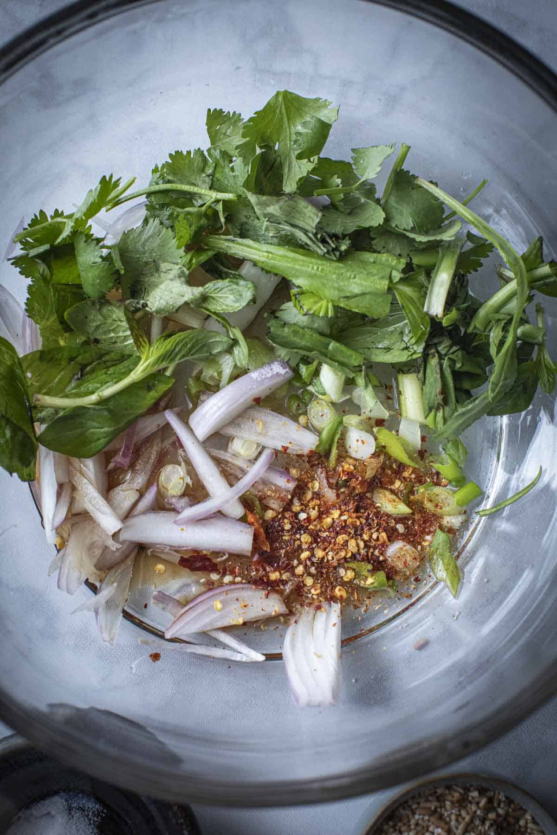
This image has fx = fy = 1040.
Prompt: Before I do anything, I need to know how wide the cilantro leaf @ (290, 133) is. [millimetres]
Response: 30 mm.

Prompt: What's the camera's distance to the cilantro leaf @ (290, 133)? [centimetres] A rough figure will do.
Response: 31 cm.

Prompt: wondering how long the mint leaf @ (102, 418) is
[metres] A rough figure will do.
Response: 0.04 m.

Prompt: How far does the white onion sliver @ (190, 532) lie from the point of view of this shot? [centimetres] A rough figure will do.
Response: 34 cm.

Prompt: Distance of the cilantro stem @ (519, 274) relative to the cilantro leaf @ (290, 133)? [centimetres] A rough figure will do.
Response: 8 cm.

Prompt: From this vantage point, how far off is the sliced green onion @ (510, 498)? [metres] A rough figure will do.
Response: 0.34 m.

